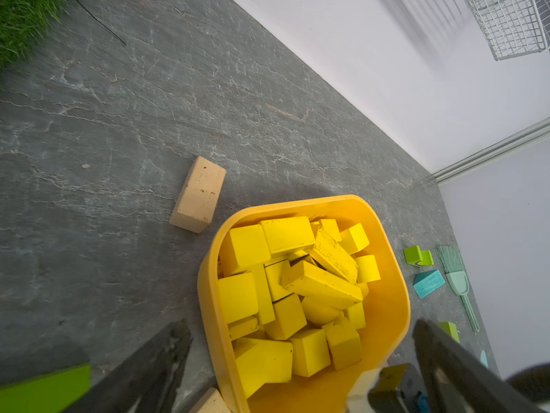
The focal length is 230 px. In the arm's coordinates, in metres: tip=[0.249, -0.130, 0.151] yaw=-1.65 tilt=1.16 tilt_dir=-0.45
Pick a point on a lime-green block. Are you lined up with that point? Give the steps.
Lime-green block: at (42, 394)
Going straight down, the gripper lands at: (218, 342)
Gap right in the image ≈ -0.072 m
Gap up in the image ≈ -0.023 m
Image right, in the arm's axes = (cos(yaw), sin(yaw)) = (cos(-1.65), sin(-1.65)) = (-0.079, -0.997)
Image up, in the arm's axes = (-sin(yaw), cos(yaw)) = (0.997, -0.079)
Move = gap right * image right + gap up * image up = -0.072 * (-0.079, -0.997) + (-0.023) * (0.997, -0.079) = (-0.017, 0.074) m
New position = tip + move = (0.249, -0.130) + (-0.017, 0.074) = (0.232, -0.056) m
Length of the move = sqrt((-0.017)^2 + 0.074^2) = 0.076 m
Lined up (within 0.02 m)? 0.076 >= 0.02, so no
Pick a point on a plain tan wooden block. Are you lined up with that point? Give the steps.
Plain tan wooden block: at (194, 210)
Going straight down, the gripper lands at: (218, 342)
Gap right in the image ≈ -0.024 m
Gap up in the image ≈ 0.094 m
Image right, in the arm's axes = (cos(yaw), sin(yaw)) = (cos(-1.65), sin(-1.65)) = (-0.079, -0.997)
Image up, in the arm's axes = (-sin(yaw), cos(yaw)) = (0.997, -0.079)
Move = gap right * image right + gap up * image up = -0.024 * (-0.079, -0.997) + 0.094 * (0.997, -0.079) = (0.096, 0.017) m
New position = tip + move = (0.249, -0.130) + (0.096, 0.017) = (0.345, -0.113) m
Length of the move = sqrt(0.096^2 + 0.017^2) = 0.097 m
Lined up (within 0.02 m)? 0.097 >= 0.02, so no
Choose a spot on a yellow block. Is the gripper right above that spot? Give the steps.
Yellow block: at (310, 345)
Going straight down, the gripper lands at: (218, 342)
Gap right in the image ≈ 0.106 m
Gap up in the image ≈ 0.002 m
Image right, in the arm's axes = (cos(yaw), sin(yaw)) = (cos(-1.65), sin(-1.65)) = (-0.079, -0.997)
Image up, in the arm's axes = (-sin(yaw), cos(yaw)) = (0.997, -0.079)
Move = gap right * image right + gap up * image up = 0.106 * (-0.079, -0.997) + 0.002 * (0.997, -0.079) = (-0.006, -0.106) m
New position = tip + move = (0.249, -0.130) + (-0.006, -0.106) = (0.243, -0.236) m
Length of the move = sqrt((-0.006)^2 + (-0.106)^2) = 0.106 m
Lined up (within 0.02 m)? 0.106 >= 0.02, so no
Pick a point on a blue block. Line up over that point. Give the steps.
Blue block: at (430, 281)
Going straight down, the gripper lands at: (218, 342)
Gap right in the image ≈ 0.419 m
Gap up in the image ≈ 0.107 m
Image right, in the arm's axes = (cos(yaw), sin(yaw)) = (cos(-1.65), sin(-1.65)) = (-0.079, -0.997)
Image up, in the arm's axes = (-sin(yaw), cos(yaw)) = (0.997, -0.079)
Move = gap right * image right + gap up * image up = 0.419 * (-0.079, -0.997) + 0.107 * (0.997, -0.079) = (0.074, -0.426) m
New position = tip + move = (0.249, -0.130) + (0.074, -0.426) = (0.323, -0.556) m
Length of the move = sqrt(0.074^2 + (-0.426)^2) = 0.432 m
Lined up already (within 0.02 m)? 0.432 >= 0.02, so no
